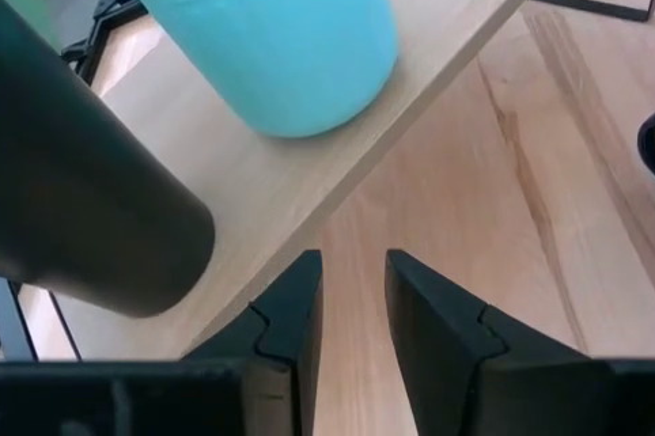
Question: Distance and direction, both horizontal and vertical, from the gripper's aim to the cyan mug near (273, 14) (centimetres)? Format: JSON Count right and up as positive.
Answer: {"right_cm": -2.3, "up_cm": 6.2}

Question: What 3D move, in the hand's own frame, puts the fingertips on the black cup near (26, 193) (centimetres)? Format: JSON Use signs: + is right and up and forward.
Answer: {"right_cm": -9.1, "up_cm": 1.4, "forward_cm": 1.8}

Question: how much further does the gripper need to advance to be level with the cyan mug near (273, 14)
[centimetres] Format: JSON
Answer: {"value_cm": 5.0}

